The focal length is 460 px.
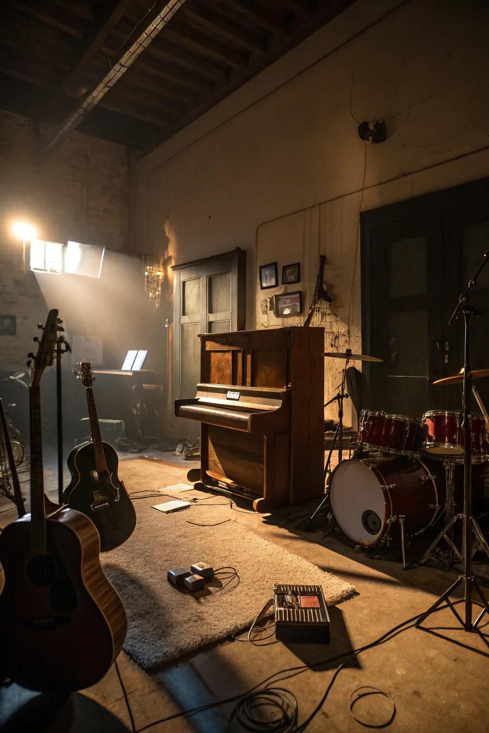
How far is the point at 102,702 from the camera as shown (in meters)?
1.66

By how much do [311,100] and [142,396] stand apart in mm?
4529

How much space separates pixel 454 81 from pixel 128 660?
443 centimetres

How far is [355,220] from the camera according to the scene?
445 cm

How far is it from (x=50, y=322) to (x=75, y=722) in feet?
4.88

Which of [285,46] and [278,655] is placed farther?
[285,46]

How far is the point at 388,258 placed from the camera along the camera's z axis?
13.9ft

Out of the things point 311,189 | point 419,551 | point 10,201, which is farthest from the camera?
point 10,201

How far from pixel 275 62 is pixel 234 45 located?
0.58 meters

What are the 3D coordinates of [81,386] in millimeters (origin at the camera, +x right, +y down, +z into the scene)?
(-2443, 304, 6953)

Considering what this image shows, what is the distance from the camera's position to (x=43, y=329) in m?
2.15

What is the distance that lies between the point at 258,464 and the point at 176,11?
13.7ft

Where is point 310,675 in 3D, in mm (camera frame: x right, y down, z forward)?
(252, 1188, 1784)

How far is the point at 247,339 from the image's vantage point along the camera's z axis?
4.09 meters

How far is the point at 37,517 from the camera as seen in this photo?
165cm

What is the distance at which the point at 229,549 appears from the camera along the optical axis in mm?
2955

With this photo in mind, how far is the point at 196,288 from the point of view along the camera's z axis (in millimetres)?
6734

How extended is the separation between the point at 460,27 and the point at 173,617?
455 centimetres

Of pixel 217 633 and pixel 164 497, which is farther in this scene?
pixel 164 497

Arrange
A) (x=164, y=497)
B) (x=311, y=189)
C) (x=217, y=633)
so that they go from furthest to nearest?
(x=311, y=189)
(x=164, y=497)
(x=217, y=633)

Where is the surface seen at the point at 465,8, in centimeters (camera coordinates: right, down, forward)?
(171, -276, 358)

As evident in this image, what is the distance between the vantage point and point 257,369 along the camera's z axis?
3986 mm
